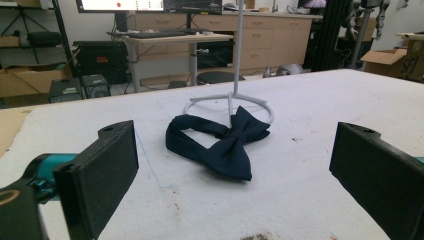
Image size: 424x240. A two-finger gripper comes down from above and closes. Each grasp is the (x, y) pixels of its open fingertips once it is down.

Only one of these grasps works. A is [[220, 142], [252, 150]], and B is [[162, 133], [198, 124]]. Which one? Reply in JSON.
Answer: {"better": "A", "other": "finger_hits_object"}

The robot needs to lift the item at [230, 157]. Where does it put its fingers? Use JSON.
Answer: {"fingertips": [[167, 123], [197, 134]]}

